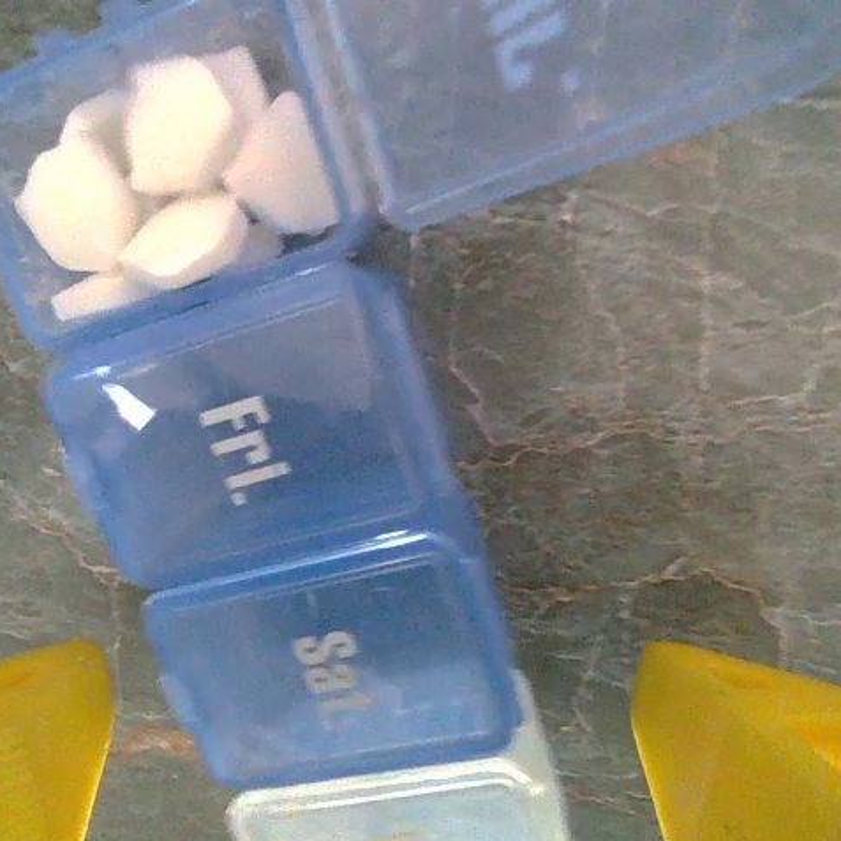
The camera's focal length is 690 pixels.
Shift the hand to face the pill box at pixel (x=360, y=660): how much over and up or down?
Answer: left: 0.1 cm; up: 1.5 cm
